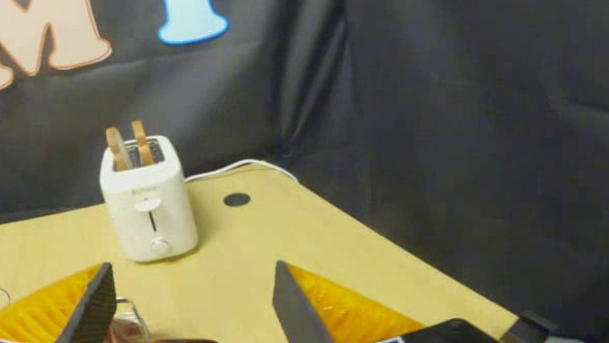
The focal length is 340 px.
1. Given 200 cm, is the point at (295, 63) nearer the camera than that? (yes/no)
Yes
2. Need depth of the point at (300, 100) from the camera.
92.2 cm
3. Tell me: the point at (184, 235) or the point at (188, 186), which is nearer the camera?
The point at (184, 235)
